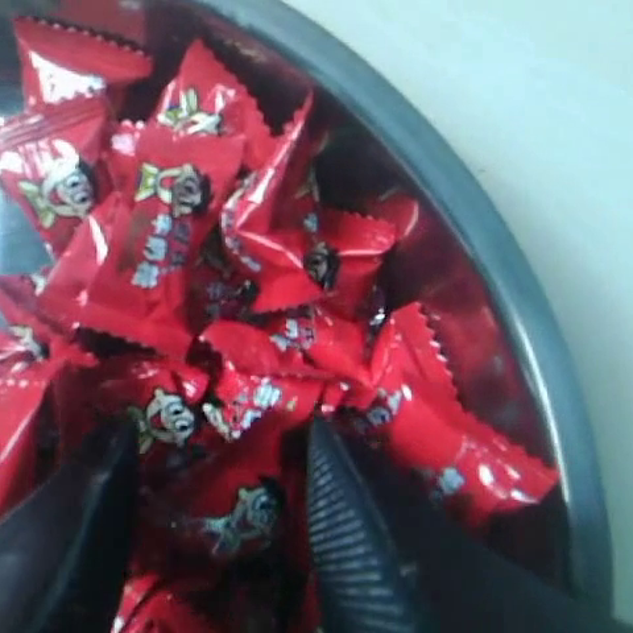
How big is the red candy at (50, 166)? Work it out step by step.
Real span ≈ 2.6 cm
Endpoints: (13, 198), (109, 117)
Span in pixels = √((109 - 13)² + (198 - 117)²) = 126 px
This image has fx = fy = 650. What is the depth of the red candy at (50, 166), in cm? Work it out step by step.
Depth = focal length · real span / span in pixels = 650 · 2.6 / 126 = 13.4 cm
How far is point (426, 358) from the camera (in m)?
0.129
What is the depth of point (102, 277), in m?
0.124
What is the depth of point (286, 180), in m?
0.122
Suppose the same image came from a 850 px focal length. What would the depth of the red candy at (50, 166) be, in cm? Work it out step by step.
Depth = focal length · real span / span in pixels = 850 · 2.6 / 126 = 17.5 cm
